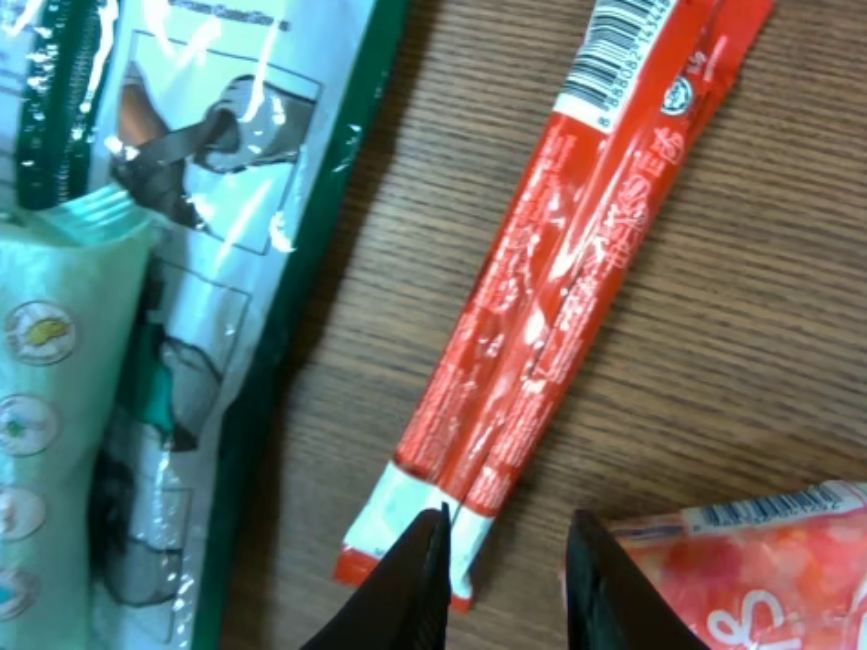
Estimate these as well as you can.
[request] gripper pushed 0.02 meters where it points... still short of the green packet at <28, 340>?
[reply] Yes
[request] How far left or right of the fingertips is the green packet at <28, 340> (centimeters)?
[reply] 9.5 centimeters left
